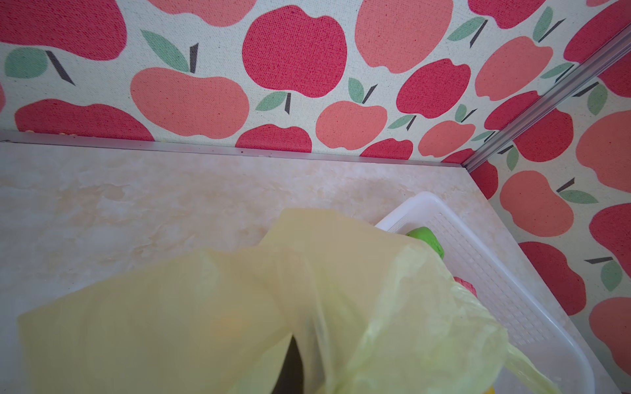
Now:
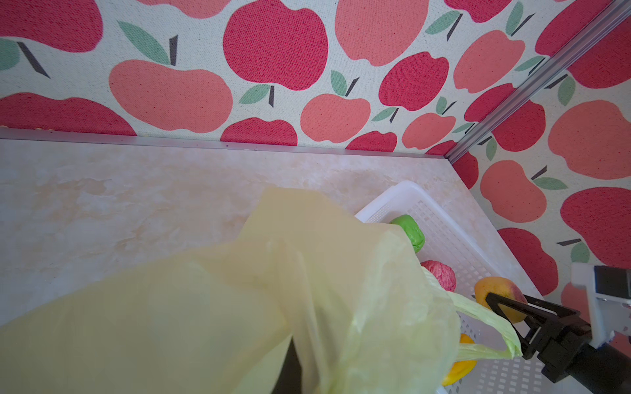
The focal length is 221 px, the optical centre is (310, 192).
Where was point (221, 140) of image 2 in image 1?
[236, 146]
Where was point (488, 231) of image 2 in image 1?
[509, 245]
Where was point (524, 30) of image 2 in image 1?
[552, 36]
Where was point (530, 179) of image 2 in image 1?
[556, 192]
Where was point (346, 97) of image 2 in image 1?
[363, 104]
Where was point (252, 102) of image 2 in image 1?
[268, 109]
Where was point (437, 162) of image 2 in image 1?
[454, 170]
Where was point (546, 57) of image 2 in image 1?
[575, 64]
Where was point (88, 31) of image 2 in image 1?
[113, 39]
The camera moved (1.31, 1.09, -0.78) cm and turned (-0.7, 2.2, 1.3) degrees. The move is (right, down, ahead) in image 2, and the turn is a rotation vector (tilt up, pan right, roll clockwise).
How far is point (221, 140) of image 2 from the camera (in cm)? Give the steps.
In image 1: (236, 146)
Lens distortion: small
Corrected for the turn = (236, 146) rotated by (0.7, -2.2, -1.3) degrees = (225, 144)
Shift in x = 225 - 221 = 4 px, too small to triangulate
Estimated depth ≈ 49.7 cm
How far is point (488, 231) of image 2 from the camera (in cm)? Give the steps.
In image 1: (509, 245)
Lens distortion: small
Corrected for the turn = (509, 245) rotated by (0.7, -2.2, -1.3) degrees = (495, 236)
Shift in x = 495 - 488 = 7 px, too small to triangulate
Estimated depth ≈ 63.5 cm
